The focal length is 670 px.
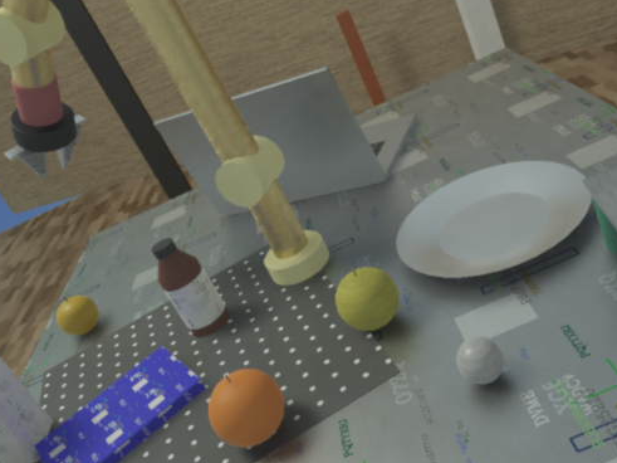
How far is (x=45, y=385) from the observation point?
99.0cm

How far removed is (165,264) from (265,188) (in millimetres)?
162

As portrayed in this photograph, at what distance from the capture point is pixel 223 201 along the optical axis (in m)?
1.21

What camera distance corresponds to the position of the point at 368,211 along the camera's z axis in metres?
1.01

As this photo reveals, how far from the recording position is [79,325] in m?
1.05

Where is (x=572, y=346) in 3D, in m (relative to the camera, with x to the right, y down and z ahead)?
(0.242, 0.105, 0.609)

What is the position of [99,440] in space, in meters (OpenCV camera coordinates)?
(-0.237, 0.238, 0.788)

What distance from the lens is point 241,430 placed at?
651 mm

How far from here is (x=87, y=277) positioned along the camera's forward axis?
1.28 metres

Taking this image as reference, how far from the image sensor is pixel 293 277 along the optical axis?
910 millimetres

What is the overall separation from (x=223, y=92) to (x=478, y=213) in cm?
35.9

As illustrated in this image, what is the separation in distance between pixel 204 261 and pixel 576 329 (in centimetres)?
65.0

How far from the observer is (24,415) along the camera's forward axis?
0.85 metres

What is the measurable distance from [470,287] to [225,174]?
33.4cm
